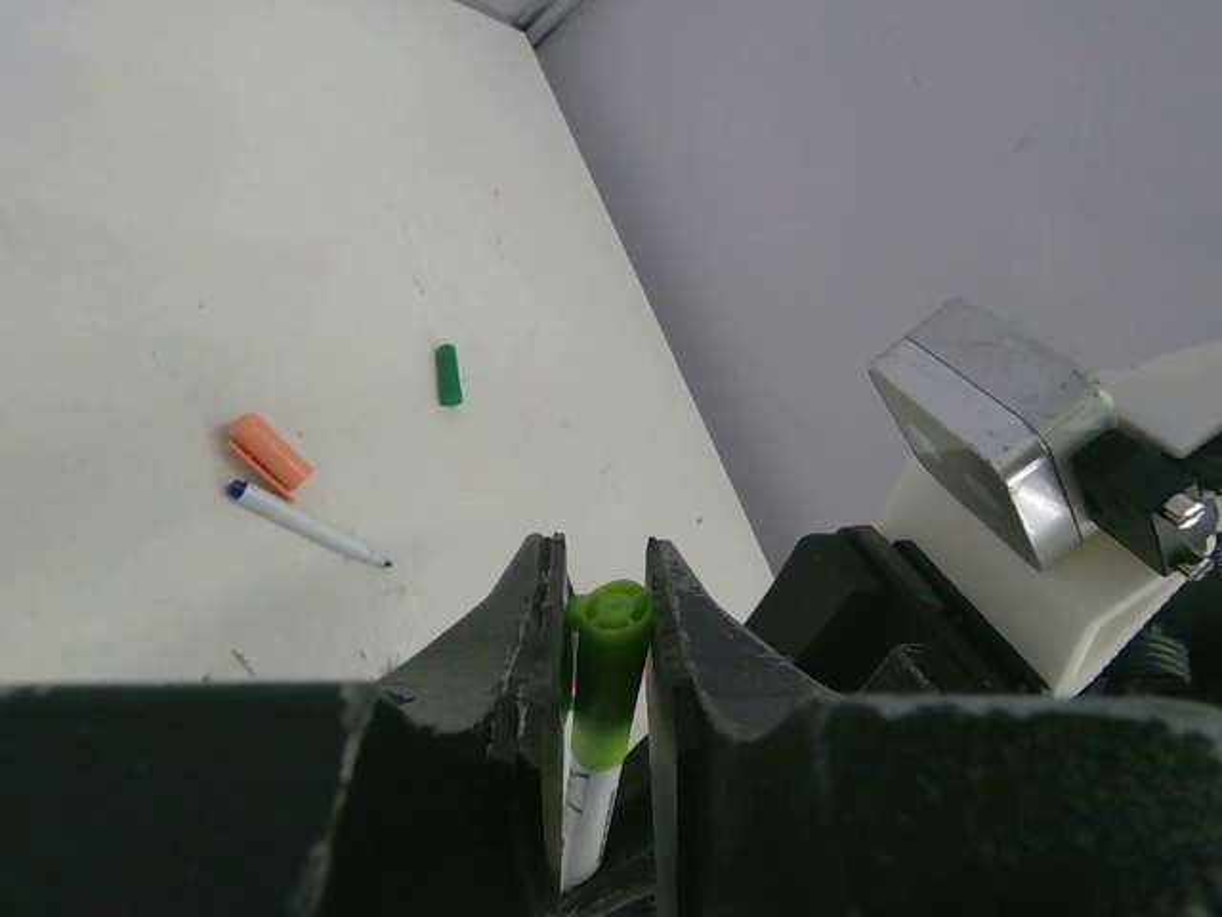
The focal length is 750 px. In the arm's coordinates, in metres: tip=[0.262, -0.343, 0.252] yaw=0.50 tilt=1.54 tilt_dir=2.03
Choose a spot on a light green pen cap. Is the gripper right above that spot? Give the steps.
Light green pen cap: at (608, 619)
Going straight down, the gripper lands at: (136, 760)
Offset right in the picture ≈ -0.014 m (measured in the arm's xy plane; from this camera angle, the point appears right of the landing spot)
Offset up in the picture ≈ -0.022 m (measured in the arm's xy plane; from this camera angle, the point appears above the landing spot)
Picture right, in the arm's axes = (cos(yaw), sin(yaw)) = (cos(0.50), sin(0.50)) = (0.878, 0.479)
Picture up, in the arm's axes = (-sin(yaw), cos(yaw)) = (-0.479, 0.878)
Move = offset right × picture right + offset up × picture up = -0.014 × (0.878, 0.479) + (-0.022) × (-0.479, 0.878) = (-0.002, -0.026) m
Target = tip + move = (0.262, -0.343) + (-0.002, -0.026) = (0.260, -0.369) m
Distance to move = √((-0.002)² + (-0.026)²) = 0.026 m
Lined up (within 0.02 m)? 0.026 ≥ 0.02, so no
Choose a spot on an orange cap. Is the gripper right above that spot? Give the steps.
Orange cap: at (260, 447)
Going straight down, the gripper lands at: (136, 760)
Offset right in the picture ≈ -0.004 m
Offset up in the picture ≈ 0.133 m
Picture right, in the arm's axes = (cos(yaw), sin(yaw)) = (cos(0.50), sin(0.50)) = (0.878, 0.479)
Picture up, in the arm's axes = (-sin(yaw), cos(yaw)) = (-0.479, 0.878)
Move = offset right × picture right + offset up × picture up = -0.004 × (0.878, 0.479) + 0.133 × (-0.479, 0.878) = (-0.067, 0.115) m
Target = tip + move = (0.262, -0.343) + (-0.067, 0.115) = (0.195, -0.228) m
Distance to move = √((-0.067)² + 0.115²) = 0.133 m
Lined up (within 0.02 m)? 0.133 ≥ 0.02, so no
